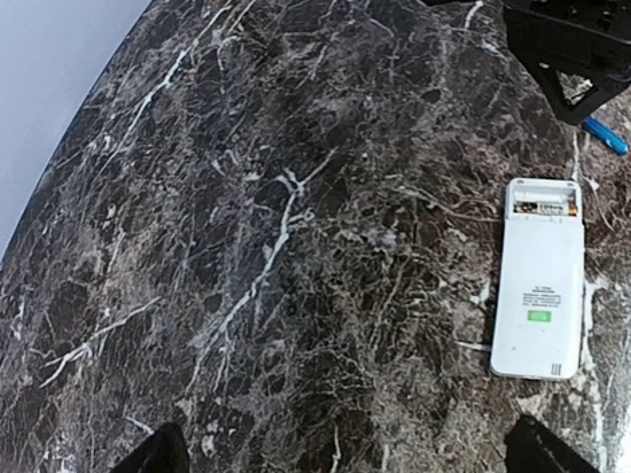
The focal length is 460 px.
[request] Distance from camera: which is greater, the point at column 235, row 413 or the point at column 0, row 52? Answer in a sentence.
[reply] From the camera's viewpoint, the farther of the point at column 235, row 413 and the point at column 0, row 52 is the point at column 0, row 52.
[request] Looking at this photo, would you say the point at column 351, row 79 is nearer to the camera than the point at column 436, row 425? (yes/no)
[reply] No.
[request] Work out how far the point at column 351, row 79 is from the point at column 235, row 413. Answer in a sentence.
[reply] From the point at column 351, row 79 to the point at column 235, row 413 it is 11.9in.
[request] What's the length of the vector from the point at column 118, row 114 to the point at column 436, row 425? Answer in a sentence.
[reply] The direct distance between the point at column 118, row 114 and the point at column 436, row 425 works out to 18.9in.
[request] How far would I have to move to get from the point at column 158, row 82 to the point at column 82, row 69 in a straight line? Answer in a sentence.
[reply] The 3D distance between the point at column 158, row 82 and the point at column 82, row 69 comes to 6.6in.
